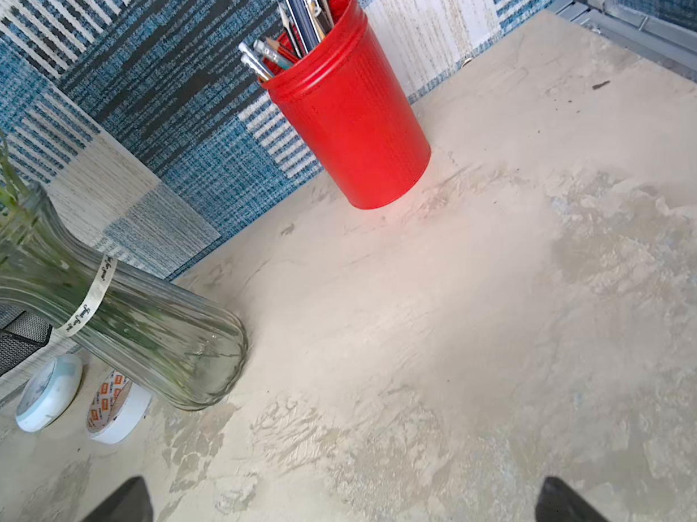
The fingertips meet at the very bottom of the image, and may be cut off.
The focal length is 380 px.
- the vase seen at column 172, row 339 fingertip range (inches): 11.1
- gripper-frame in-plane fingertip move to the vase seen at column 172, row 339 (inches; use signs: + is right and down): (-6.4, 3.8)
